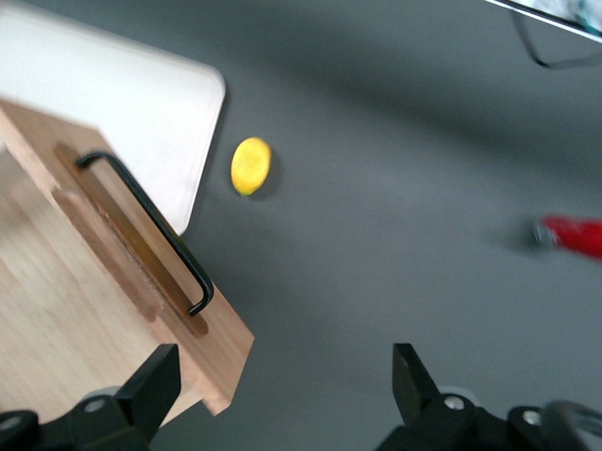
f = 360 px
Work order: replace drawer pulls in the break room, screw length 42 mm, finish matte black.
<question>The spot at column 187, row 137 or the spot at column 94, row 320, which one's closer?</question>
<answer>spot at column 94, row 320</answer>
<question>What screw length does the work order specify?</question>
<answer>The work order specifies a screw length of 42 mm.</answer>
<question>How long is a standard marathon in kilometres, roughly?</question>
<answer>About 42.2 kilometres</answer>
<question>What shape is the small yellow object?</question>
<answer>The yellow object is oval.</answer>
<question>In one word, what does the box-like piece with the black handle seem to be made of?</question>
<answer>Wood</answer>
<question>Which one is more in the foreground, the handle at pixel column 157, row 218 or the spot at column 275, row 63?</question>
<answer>handle at pixel column 157, row 218</answer>
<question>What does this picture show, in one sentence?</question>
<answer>A grey surface seen from above holds a wooden box-like piece with a black handle, a white board or tray, a small yellow object and a partly visible red object, with black gripper fingers at the bottom edge.</answer>
